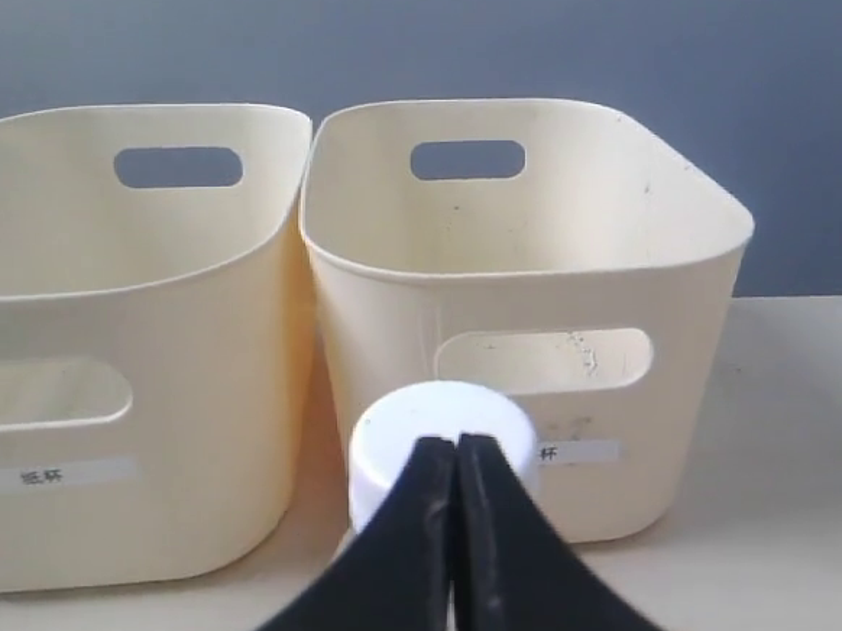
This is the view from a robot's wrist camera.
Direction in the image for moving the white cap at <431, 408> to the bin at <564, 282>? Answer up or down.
up
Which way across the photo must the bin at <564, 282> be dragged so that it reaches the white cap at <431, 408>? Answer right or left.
left
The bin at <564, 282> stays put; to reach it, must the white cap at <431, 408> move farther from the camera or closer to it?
farther
